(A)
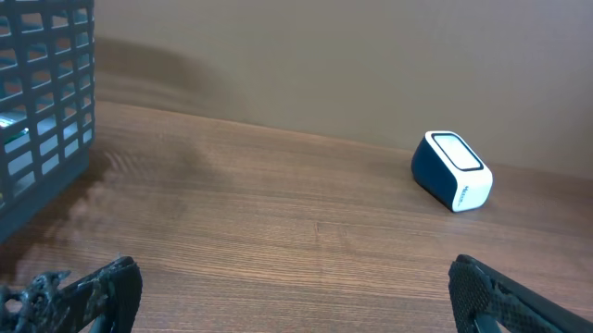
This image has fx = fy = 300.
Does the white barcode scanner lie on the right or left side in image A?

right

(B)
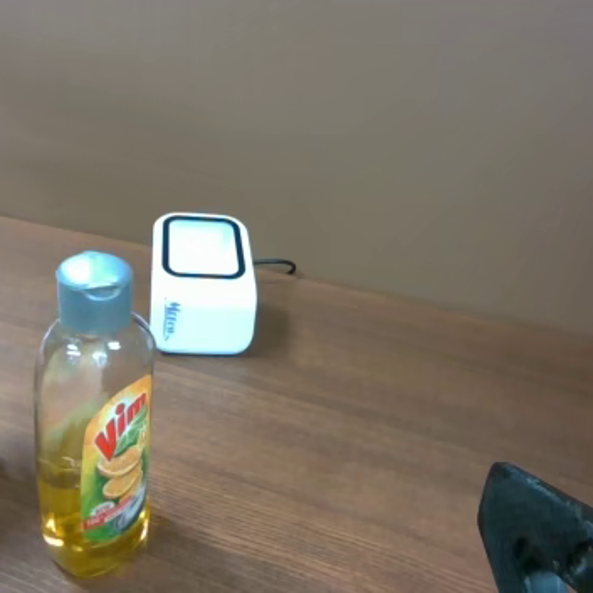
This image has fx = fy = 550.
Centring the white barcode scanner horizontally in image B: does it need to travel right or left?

right

